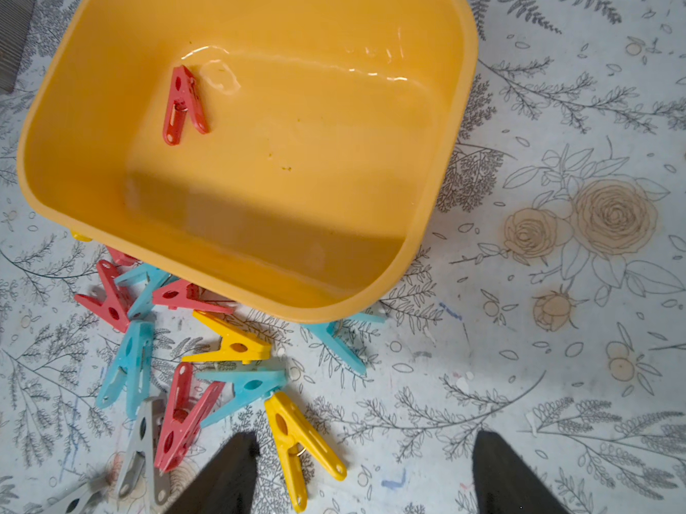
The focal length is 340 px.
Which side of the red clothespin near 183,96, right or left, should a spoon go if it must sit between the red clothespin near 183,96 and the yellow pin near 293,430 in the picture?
right
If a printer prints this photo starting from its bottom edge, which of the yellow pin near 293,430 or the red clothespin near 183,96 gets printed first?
the yellow pin
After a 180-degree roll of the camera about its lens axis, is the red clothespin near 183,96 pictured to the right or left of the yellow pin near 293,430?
right
